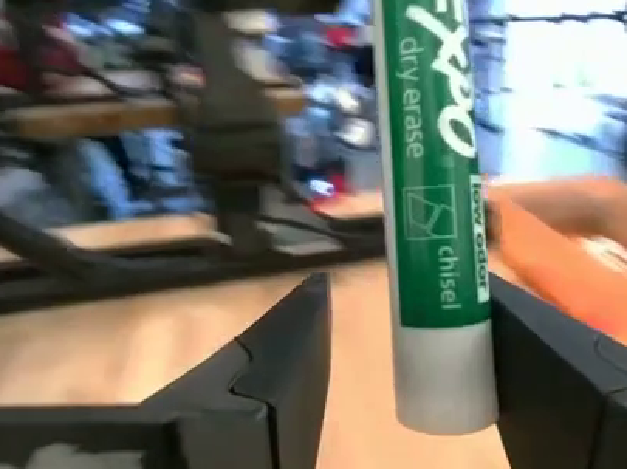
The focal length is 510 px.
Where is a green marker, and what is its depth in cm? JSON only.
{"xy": [434, 215], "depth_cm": 8.8}
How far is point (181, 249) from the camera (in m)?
0.487
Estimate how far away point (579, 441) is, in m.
0.065
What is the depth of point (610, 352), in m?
0.071
